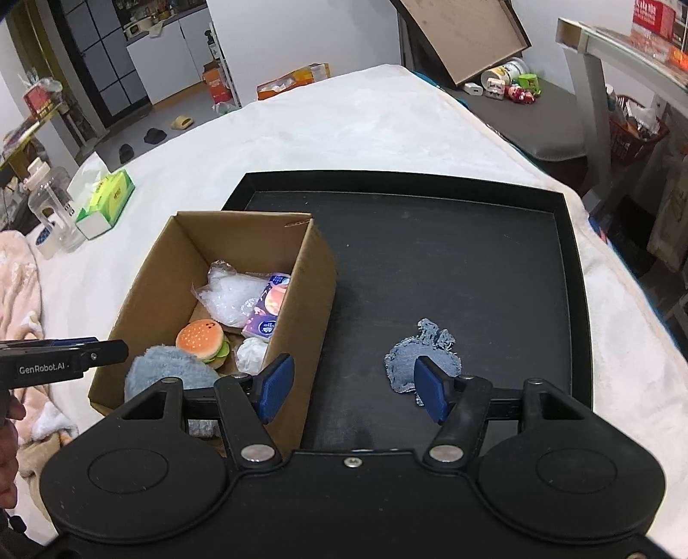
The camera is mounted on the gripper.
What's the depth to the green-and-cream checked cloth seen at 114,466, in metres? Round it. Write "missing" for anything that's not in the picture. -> missing
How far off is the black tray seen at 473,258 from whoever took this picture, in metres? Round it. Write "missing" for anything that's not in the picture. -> 0.32 meters
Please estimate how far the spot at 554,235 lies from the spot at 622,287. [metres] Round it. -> 0.10 meters
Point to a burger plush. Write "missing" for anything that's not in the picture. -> 201,339
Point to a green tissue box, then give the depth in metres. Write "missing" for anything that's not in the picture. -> 105,202, 0.46 meters
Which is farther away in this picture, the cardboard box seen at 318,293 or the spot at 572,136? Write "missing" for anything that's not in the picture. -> the spot at 572,136
